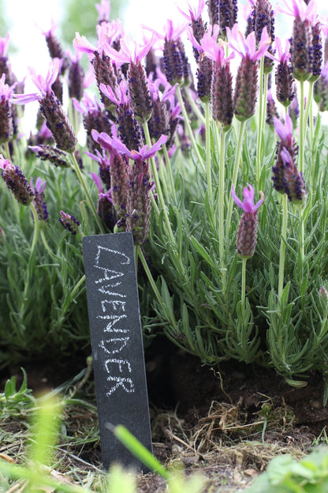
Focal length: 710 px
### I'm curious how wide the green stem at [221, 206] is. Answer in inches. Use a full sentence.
The green stem at [221, 206] measures 0.1 in across.

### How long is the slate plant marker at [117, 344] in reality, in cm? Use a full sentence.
Measured along its longest side, the slate plant marker at [117, 344] is about 13.9 cm.

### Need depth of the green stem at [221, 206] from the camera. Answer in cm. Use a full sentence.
The estimated depth of the green stem at [221, 206] from the camera is 41.7 cm.

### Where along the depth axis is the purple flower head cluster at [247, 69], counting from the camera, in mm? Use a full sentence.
The distance from the camera to the purple flower head cluster at [247, 69] is 390 mm.

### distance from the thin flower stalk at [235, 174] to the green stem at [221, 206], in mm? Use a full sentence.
Between the thin flower stalk at [235, 174] and the green stem at [221, 206], the distance is 20 mm.

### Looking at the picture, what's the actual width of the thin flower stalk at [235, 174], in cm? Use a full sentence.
The thin flower stalk at [235, 174] is approximately 0.3 cm in width.

